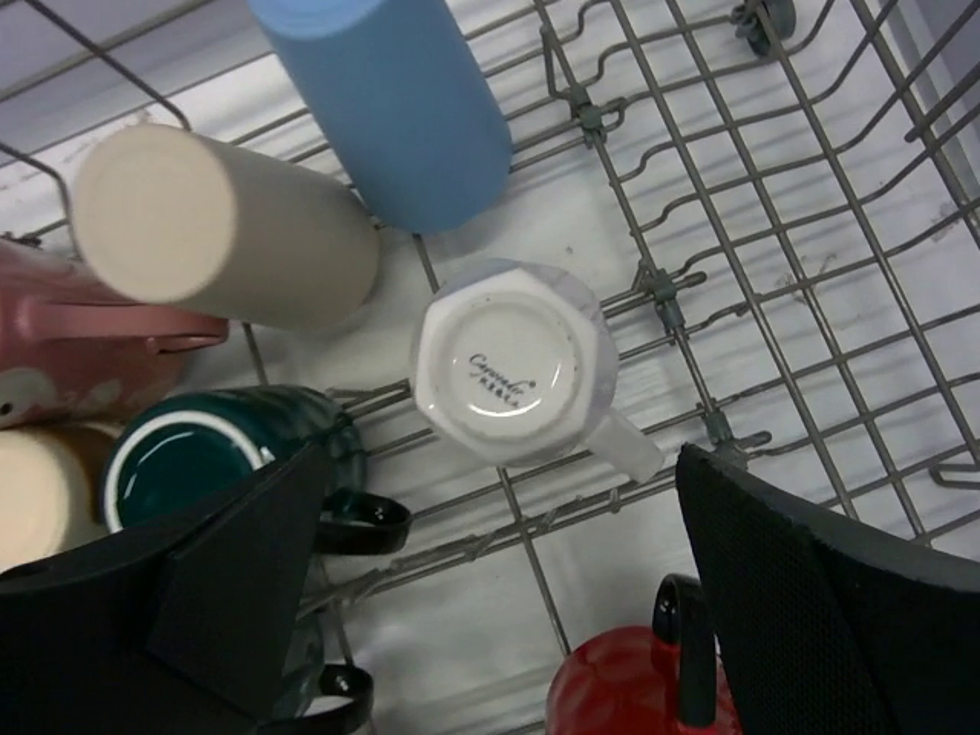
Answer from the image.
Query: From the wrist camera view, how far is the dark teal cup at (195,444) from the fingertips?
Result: The gap from the gripper tips to the dark teal cup at (195,444) is around 144 millimetres.
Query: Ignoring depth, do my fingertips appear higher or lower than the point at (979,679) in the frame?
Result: In the frame, the fingertips appear higher than the point at (979,679).
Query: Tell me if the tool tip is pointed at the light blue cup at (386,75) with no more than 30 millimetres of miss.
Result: no
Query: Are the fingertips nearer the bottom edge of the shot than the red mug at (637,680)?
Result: No.
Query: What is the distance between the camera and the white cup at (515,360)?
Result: The white cup at (515,360) has a depth from the camera of 193 millimetres.
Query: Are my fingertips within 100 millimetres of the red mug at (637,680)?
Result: no
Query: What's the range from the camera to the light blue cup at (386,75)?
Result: Relative to the camera, the light blue cup at (386,75) sits at a depth of 216 millimetres.
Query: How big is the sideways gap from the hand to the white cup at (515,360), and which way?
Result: The sideways correction needed to align the end effector with the white cup at (515,360) is 6 millimetres right.
